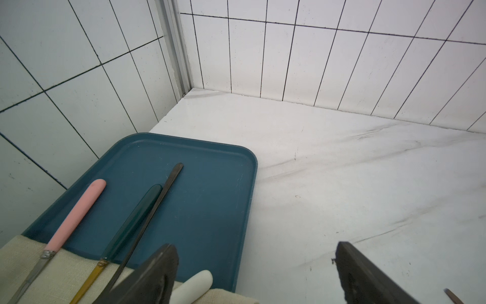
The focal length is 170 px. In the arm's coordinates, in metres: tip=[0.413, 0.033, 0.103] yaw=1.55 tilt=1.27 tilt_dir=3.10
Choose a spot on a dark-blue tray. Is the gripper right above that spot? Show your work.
Dark-blue tray: pixel (205, 200)
Spot straight below the gripper: (243, 287)
Error right in the picture ≈ -0.052 m
Error up in the picture ≈ 0.086 m
Picture right, in the arm's axes = (cos(yaw), sin(yaw)) = (cos(1.55), sin(1.55)) = (0.021, 1.000)
Picture up, in the arm's axes = (-sin(yaw), cos(yaw)) = (-1.000, 0.021)
Move = error right · picture right + error up · picture up = -0.052 · (0.021, 1.000) + 0.086 · (-1.000, 0.021) = (-0.087, -0.050) m
Goal = tip + move = (0.413, 0.033) + (-0.087, -0.050) = (0.326, -0.017) m
Distance to move = √((-0.087)² + (-0.050)²) = 0.100 m
Lined up (within 0.02 m)? 0.100 ≥ 0.02, so no
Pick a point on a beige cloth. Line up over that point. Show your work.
Beige cloth: pixel (65, 273)
Spot straight below the gripper: (243, 287)
Error right in the picture ≈ -0.167 m
Error up in the picture ≈ 0.008 m
Picture right, in the arm's axes = (cos(yaw), sin(yaw)) = (cos(1.55), sin(1.55)) = (0.021, 1.000)
Picture up, in the arm's axes = (-sin(yaw), cos(yaw)) = (-1.000, 0.021)
Move = error right · picture right + error up · picture up = -0.167 · (0.021, 1.000) + 0.008 · (-1.000, 0.021) = (-0.012, -0.167) m
Goal = tip + move = (0.413, 0.033) + (-0.012, -0.167) = (0.401, -0.134) m
Distance to move = √((-0.012)² + (-0.167)²) = 0.167 m
Lined up already (within 0.02 m)? 0.167 ≥ 0.02, so no
